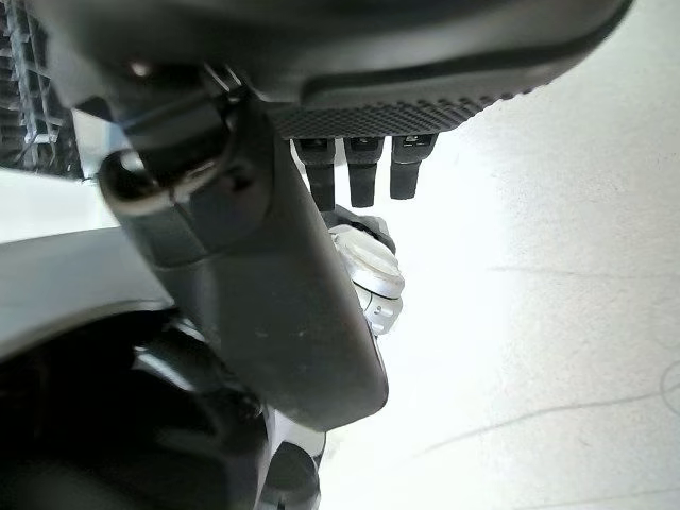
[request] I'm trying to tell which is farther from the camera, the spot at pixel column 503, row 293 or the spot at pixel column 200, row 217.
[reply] The spot at pixel column 503, row 293
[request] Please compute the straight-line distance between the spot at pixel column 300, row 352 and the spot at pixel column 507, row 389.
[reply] 66.1 cm
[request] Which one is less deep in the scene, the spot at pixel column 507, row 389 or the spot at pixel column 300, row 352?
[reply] The spot at pixel column 300, row 352
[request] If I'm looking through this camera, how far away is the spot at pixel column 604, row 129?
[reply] 59.9 cm
